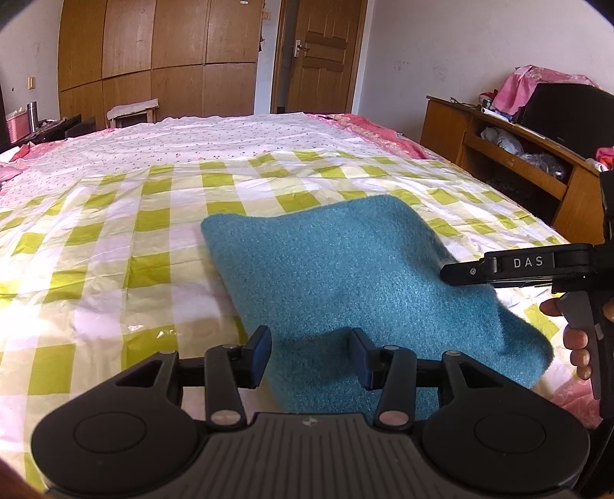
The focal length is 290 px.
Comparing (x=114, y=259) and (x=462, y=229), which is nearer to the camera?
(x=114, y=259)

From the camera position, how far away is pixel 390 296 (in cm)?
18.3

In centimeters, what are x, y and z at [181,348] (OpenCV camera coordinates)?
(-10.5, 6.7, 21.4)

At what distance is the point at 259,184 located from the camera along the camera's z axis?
466 mm

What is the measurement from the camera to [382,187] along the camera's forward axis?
532 millimetres

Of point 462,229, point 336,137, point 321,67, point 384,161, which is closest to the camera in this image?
point 462,229

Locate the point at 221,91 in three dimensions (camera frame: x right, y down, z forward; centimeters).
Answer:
(-68.8, -137.1, 186.4)

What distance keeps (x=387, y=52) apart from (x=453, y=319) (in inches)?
118.33

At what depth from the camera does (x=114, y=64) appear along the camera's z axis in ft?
4.421

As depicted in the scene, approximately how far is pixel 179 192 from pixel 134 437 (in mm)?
444

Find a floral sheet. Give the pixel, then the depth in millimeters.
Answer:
[211,141], 721 millimeters

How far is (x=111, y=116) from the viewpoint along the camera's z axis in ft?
4.530

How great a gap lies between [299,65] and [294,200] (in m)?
2.725

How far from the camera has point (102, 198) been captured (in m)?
0.397

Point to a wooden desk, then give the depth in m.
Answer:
(510, 154), 0.951 m

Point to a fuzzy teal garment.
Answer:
(345,276)

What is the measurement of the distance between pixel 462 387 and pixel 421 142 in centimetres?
177.0

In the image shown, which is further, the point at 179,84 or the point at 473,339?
the point at 179,84

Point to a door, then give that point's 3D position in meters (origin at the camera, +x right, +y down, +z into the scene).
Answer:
[318,54], at (0.095, -2.172, 2.342)

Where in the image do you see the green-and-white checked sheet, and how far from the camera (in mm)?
(114,230), 328 mm

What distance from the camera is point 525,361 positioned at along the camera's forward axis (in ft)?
0.476

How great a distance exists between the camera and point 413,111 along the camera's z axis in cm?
210.1
